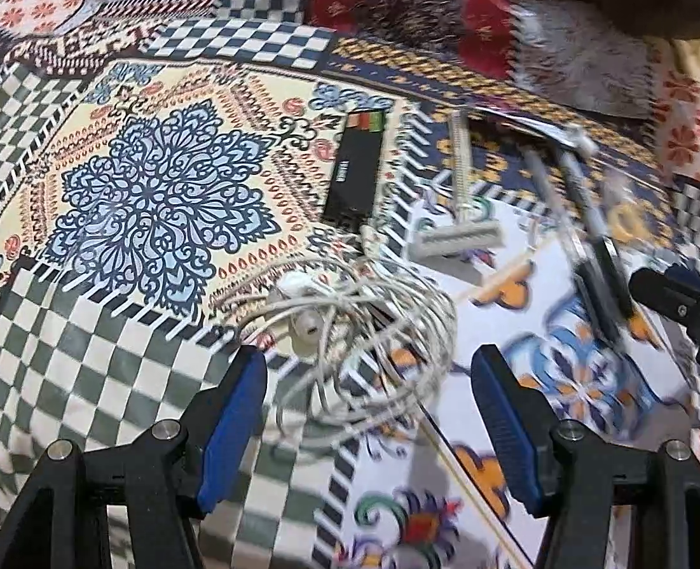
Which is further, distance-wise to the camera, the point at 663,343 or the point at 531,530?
the point at 663,343

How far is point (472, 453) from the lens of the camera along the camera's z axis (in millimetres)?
147

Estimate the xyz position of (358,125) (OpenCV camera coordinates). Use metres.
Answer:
(0.004, -0.089, 0.207)

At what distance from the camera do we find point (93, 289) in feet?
0.513

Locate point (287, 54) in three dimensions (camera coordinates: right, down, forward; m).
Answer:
(-0.045, -0.158, 0.235)

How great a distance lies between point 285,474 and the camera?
0.451 ft

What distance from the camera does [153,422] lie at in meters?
0.138

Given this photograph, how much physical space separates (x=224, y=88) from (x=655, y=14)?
382 millimetres

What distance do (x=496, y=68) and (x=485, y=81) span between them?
8.6 centimetres

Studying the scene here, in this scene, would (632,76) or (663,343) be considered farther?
(632,76)

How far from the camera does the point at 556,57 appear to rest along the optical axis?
0.275m

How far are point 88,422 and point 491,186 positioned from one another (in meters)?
0.235

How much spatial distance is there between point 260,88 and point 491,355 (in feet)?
0.675

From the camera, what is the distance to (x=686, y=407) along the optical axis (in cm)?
15.8

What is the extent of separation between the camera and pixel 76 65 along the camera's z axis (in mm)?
228

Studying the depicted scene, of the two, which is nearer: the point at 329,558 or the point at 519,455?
the point at 519,455

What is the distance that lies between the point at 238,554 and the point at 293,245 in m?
0.137

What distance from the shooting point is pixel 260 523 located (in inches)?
5.03

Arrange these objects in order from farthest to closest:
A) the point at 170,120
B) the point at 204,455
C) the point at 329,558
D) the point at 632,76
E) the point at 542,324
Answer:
the point at 632,76 → the point at 170,120 → the point at 542,324 → the point at 329,558 → the point at 204,455

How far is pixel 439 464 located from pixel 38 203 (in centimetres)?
25.0

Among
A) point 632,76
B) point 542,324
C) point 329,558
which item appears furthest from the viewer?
point 632,76

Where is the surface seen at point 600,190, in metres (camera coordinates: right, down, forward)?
(0.166, -0.060, 0.215)

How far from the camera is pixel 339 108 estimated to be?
21.6 cm
